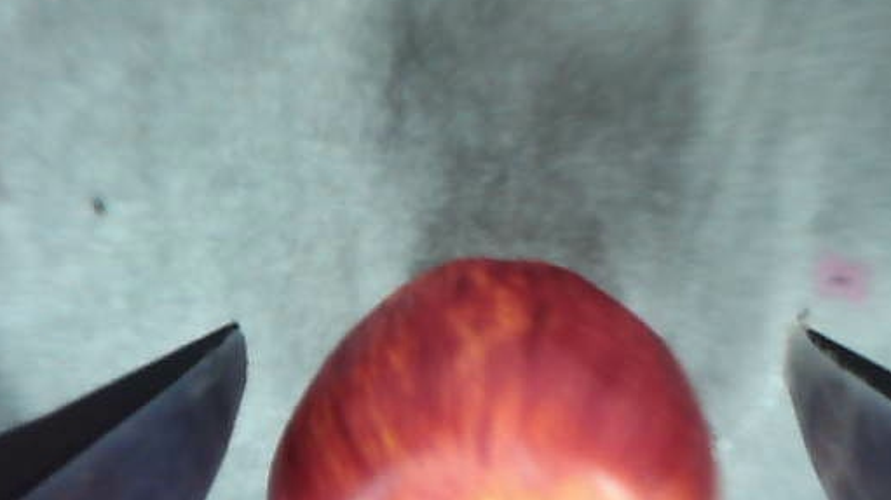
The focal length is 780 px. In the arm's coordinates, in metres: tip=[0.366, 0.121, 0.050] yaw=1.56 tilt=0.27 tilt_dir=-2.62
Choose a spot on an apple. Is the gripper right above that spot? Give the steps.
Apple: pixel (492, 448)
Spot straight below the gripper: (525, 346)
Error right in the image ≈ 0.000 m
Error up in the image ≈ -0.003 m
Image right, in the arm's axes = (cos(yaw), sin(yaw)) = (cos(1.56), sin(1.56)) = (0.011, 1.000)
Image up, in the arm's axes = (-sin(yaw), cos(yaw)) = (-1.000, 0.011)
Move = error right · image right + error up · image up = 0.000 · (0.011, 1.000) + (-0.003) · (-1.000, 0.011) = (0.003, 0.000) m
New position = tip + move = (0.366, 0.121) + (0.003, 0.000) = (0.369, 0.121) m
Distance to move = √(0.003² + 0.000²) = 0.003 m
Lined up (within 0.02 m)? 0.003 < 0.02, so yes
